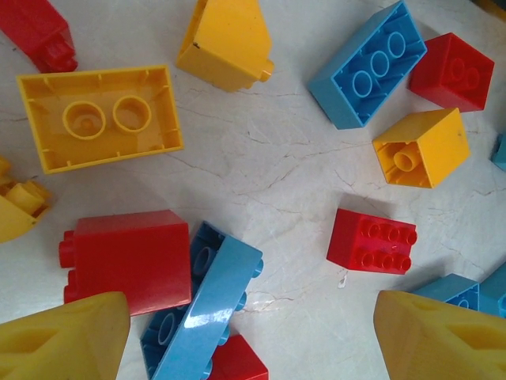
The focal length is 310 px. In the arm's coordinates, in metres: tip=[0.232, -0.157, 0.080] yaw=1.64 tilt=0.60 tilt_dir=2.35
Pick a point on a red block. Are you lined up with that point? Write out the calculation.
Red block: pixel (130, 257)
Spot straight below the gripper: (212, 275)
Error right in the picture ≈ -0.030 m
Error up in the picture ≈ 0.011 m
Picture right, in the arm's axes = (cos(yaw), sin(yaw)) = (cos(1.64), sin(1.64)) = (-0.069, 0.998)
Picture up, in the arm's axes = (-sin(yaw), cos(yaw)) = (-0.998, -0.069)
Move = error right · picture right + error up · picture up = -0.030 · (-0.069, 0.998) + 0.011 · (-0.998, -0.069) = (-0.009, -0.031) m
Goal = tip + move = (0.232, -0.157) + (-0.009, -0.031) = (0.223, -0.188) m
Distance to move = √((-0.009)² + (-0.031)²) = 0.032 m
Lined up (within 0.02 m)? 0.032 ≥ 0.02, so no
